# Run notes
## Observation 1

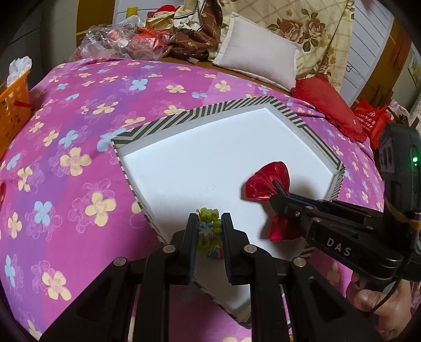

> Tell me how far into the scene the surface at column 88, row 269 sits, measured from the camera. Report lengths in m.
0.103 meters.
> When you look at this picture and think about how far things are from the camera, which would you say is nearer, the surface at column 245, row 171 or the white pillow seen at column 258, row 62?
The surface at column 245, row 171.
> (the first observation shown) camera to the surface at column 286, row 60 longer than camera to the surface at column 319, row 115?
Yep.
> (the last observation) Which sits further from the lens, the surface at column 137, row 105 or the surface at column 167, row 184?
The surface at column 137, row 105.
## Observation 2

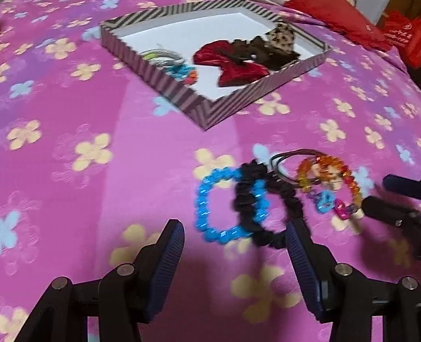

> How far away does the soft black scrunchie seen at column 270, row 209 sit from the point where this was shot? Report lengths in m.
0.184 meters.
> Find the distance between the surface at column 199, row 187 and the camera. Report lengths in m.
0.177 meters.
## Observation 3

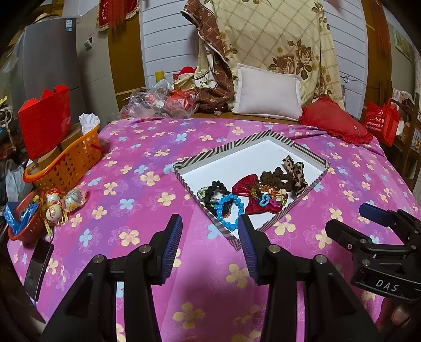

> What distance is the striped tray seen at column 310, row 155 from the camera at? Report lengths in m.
0.380 meters.
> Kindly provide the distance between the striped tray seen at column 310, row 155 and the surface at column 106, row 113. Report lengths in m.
1.665 meters.
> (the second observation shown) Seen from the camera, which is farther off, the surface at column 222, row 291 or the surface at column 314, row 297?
The surface at column 222, row 291.
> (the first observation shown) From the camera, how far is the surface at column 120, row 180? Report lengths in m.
0.166 meters.
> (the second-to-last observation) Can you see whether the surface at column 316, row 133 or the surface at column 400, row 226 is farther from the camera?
The surface at column 316, row 133.
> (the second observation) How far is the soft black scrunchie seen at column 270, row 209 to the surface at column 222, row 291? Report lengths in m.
0.077 meters.
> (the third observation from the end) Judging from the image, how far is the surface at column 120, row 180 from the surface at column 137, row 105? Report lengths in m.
0.162 meters.
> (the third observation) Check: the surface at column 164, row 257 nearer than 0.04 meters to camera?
Nope.
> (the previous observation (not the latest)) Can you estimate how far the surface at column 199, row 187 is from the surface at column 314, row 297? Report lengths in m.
0.124 meters.
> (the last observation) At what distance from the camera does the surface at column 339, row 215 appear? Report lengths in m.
0.253 meters.
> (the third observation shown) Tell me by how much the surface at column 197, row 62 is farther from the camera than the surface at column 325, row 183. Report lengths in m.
0.576 meters.
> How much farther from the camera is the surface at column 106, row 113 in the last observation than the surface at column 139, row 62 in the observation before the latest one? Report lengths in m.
1.034 meters.
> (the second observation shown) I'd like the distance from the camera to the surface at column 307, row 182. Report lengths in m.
0.200 meters.
